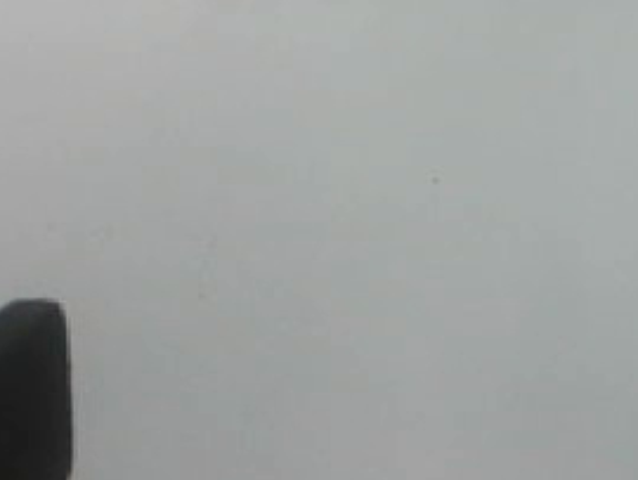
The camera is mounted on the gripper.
Estimate depth: the surface at (405, 36). Answer in a sentence.

Looking through the camera, the surface at (405, 36) is about 19.2 in away.

What distance separates the surface at (197, 53) from the camera? Answer in a sentence.

In this image, the depth of the surface at (197, 53) is roughly 19.2 in.

How far apart are the surface at (405, 36) and the surface at (60, 24) in real space, point to point? Answer in a sentence.

Measured in 3D, the distance from the surface at (405, 36) to the surface at (60, 24) is 5.6 in.

I'd like to know the distance between the surface at (197, 53) and the surface at (121, 370). Answer in a sentence.

The surface at (197, 53) and the surface at (121, 370) are 5.8 in apart.

Which one is deeper in the image, the surface at (121, 370) or the surface at (60, 24)? Answer in a sentence.

Of the surface at (60, 24) and the surface at (121, 370), the more remote from the camera is the surface at (60, 24).

Give me the depth of the surface at (405, 43). Answer in a sentence.

The camera's distance to the surface at (405, 43) comes out to 19.2 in.

Say how far the surface at (230, 284) is from the surface at (405, 43). Answer in a sentence.

Taking depth into account, the surface at (230, 284) and the surface at (405, 43) are 5.4 in apart.

